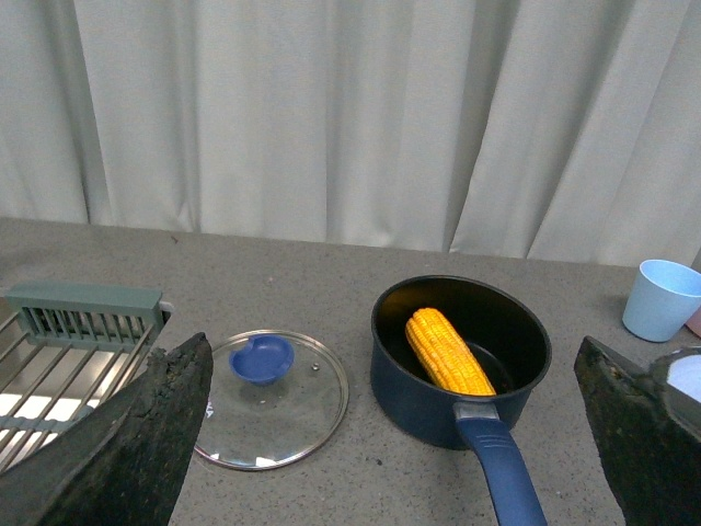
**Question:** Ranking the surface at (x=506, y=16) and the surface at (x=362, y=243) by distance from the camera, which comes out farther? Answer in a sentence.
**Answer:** Between the surface at (x=506, y=16) and the surface at (x=362, y=243), the one lying at greater depth is the surface at (x=362, y=243).

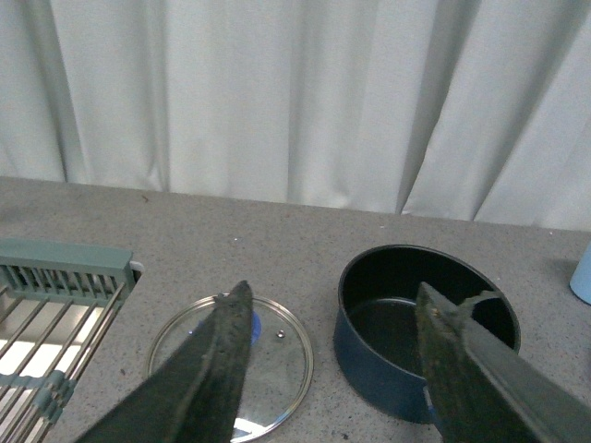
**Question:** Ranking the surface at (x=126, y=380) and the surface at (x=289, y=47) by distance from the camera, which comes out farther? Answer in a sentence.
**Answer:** Between the surface at (x=126, y=380) and the surface at (x=289, y=47), the one lying at greater depth is the surface at (x=289, y=47).

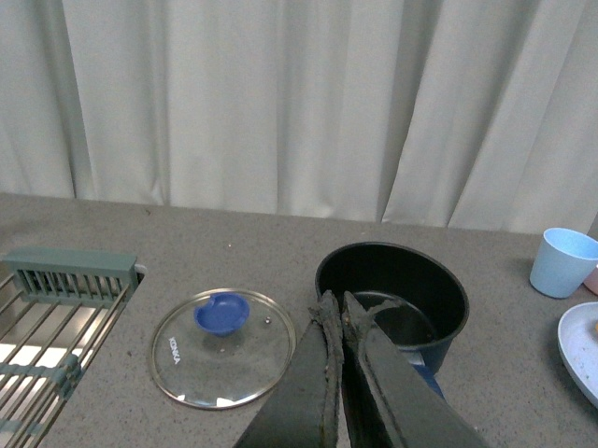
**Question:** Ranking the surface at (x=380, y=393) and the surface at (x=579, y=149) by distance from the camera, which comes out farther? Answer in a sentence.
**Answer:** Between the surface at (x=380, y=393) and the surface at (x=579, y=149), the one lying at greater depth is the surface at (x=579, y=149).

